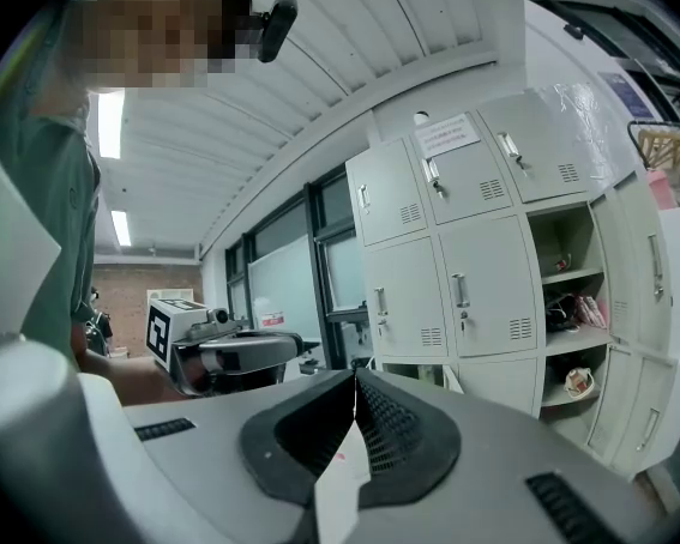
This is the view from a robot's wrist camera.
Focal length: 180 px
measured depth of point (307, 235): 206.9 cm.
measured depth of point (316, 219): 195.2 cm.
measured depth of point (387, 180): 67.0 cm.
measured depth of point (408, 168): 61.8 cm.
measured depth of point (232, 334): 21.3 cm.
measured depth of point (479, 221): 46.7 cm.
